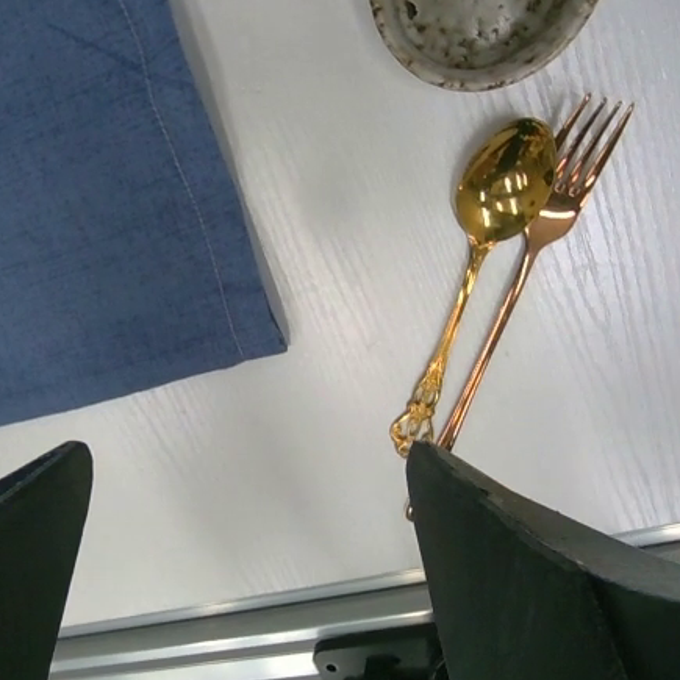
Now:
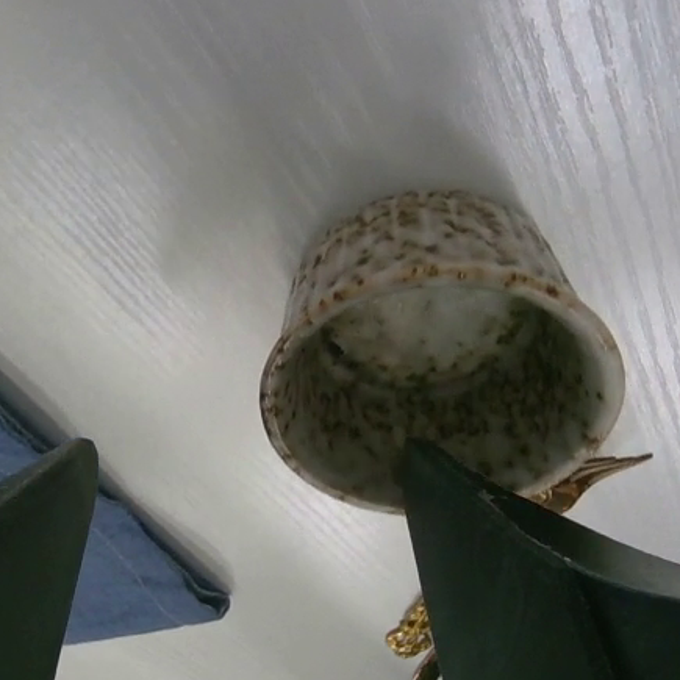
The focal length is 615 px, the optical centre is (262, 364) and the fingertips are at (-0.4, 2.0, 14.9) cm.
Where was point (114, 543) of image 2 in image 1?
[213, 237]
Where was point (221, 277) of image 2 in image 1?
out of view
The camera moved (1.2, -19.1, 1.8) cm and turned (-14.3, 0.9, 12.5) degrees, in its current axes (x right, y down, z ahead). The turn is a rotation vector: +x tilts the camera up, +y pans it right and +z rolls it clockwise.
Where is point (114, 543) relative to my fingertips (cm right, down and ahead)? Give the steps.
Match in image 1: (213, 237)
Lens distortion: small
Corrected for the turn = (213, 237) rotated by (14.3, -0.9, -12.5) degrees = (152, 82)
Disparity in y = 82 - 543 = -461 px
Pixels from centre = 82 - 364 = -282 px
Depth = (focal length × move down - pixels from centre × move ahead) / disparity = (615 × (-19.1) - (-282) × 1.8) / (-461) = (-11746.5 - (-507.6)) / (-461) = -11238.9 / (-461) = 24.4 cm
Right of the camera = (x - centre x) × depth / focal length = (114 - 262) × 24.4 / 615 = -5.9 cm
Down from the camera = (y - centre y) × depth / focal length = (543 - 364) × 24.4 / 615 = 7.1 cm
Offset = (right, down, depth) - fingertips = (-5.9, 7.1, 24.4) - (-0.4, 2.0, 14.9) = (-5.5, 5.1, 9.5) cm
Would the fingertips close on that exact spot? no
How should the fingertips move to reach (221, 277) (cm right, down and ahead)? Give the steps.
Match in image 1: out of view, so can't triangulate
Depth by eye ≈ 15.5 cm
Right of the camera = (x - centre x) × depth / focal length = (221 - 262) × 15.5 / 615 = -1.0 cm
Down from the camera = (y - centre y) × depth / focal length = (277 - 364) × 15.5 / 615 = -2.2 cm
Offset = (right, down, depth) - fingertips = (-1.0, -2.2, 15.5) - (-0.4, 2.0, 14.9) = (-0.6, -4.2, 0.6) cm
Would the fingertips close on that exact spot? no
